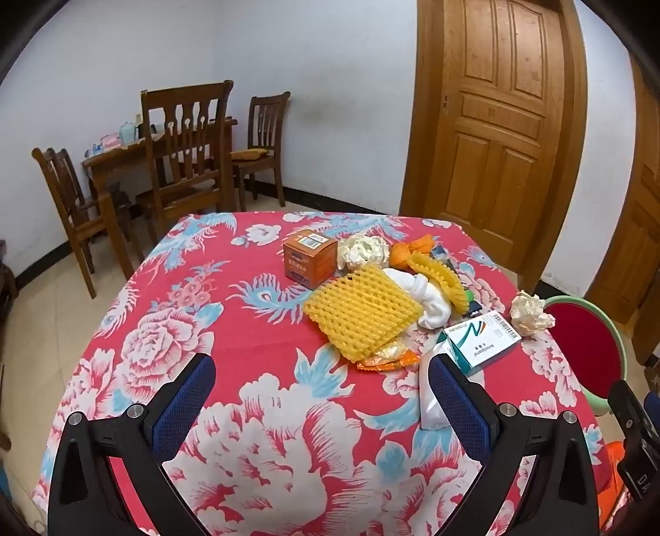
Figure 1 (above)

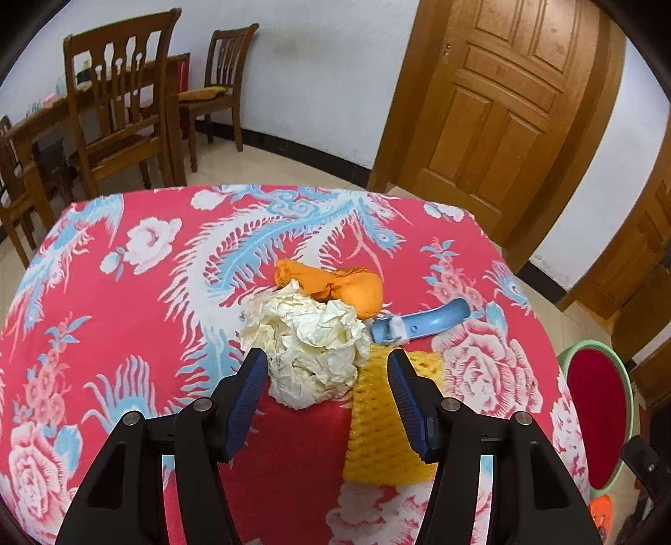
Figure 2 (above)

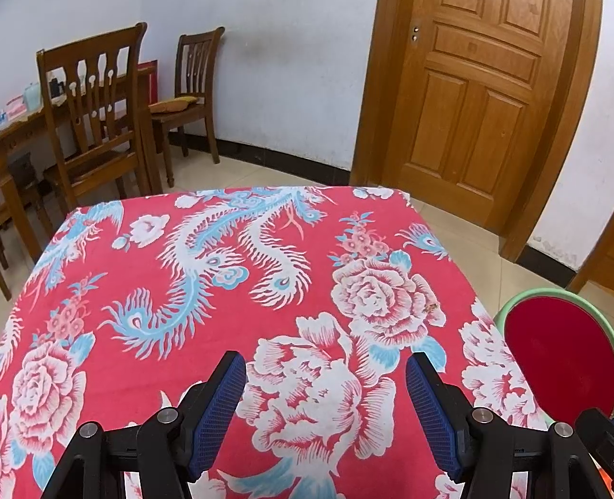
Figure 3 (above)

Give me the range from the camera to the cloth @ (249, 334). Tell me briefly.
Roughly 24.2 cm from the viewpoint.

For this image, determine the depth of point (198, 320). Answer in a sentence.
It's about 25.0 cm away.

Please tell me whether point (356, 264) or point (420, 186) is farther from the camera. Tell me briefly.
Point (420, 186), by depth.

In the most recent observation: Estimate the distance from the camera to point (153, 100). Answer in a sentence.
That's 184.3 cm.

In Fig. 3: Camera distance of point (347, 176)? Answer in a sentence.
The depth is 157.4 cm.

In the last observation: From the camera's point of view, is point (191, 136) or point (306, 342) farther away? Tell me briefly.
Looks like point (191, 136).

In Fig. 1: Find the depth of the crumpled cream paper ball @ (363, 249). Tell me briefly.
Close to 28.9 cm.

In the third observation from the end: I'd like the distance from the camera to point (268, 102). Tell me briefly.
Depth: 154.6 cm.

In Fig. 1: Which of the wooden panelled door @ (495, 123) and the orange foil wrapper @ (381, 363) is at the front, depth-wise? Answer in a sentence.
The orange foil wrapper is in front.

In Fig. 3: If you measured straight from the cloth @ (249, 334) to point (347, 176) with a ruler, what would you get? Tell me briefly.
Approximately 143.8 cm.

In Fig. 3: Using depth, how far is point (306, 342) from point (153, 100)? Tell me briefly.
Best guess: 234.8 cm.

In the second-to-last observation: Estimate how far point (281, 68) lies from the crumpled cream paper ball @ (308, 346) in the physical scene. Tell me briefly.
Somewhere around 166.0 cm.

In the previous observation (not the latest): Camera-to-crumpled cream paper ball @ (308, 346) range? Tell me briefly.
Approximately 11.7 cm.

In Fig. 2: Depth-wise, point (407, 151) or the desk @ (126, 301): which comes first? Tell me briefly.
Going with the desk @ (126, 301).

